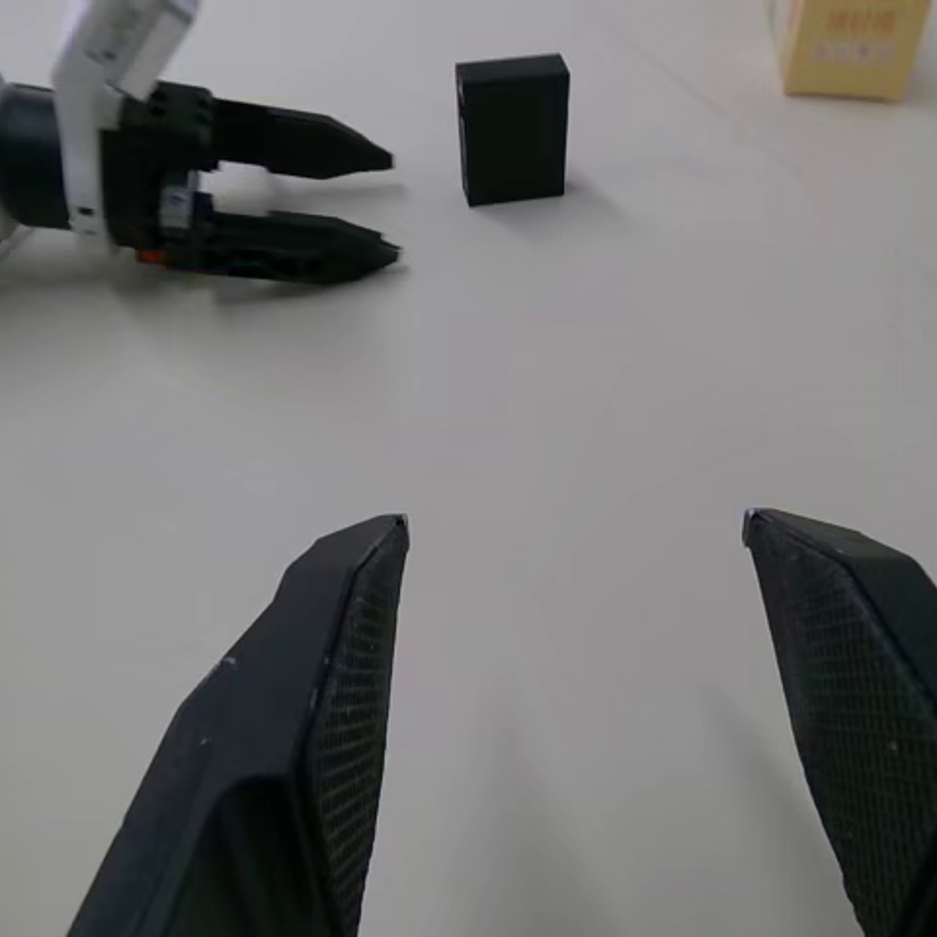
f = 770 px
object width the box (centimetres): 4.6
estimated depth of the box (centimetres): 31.9
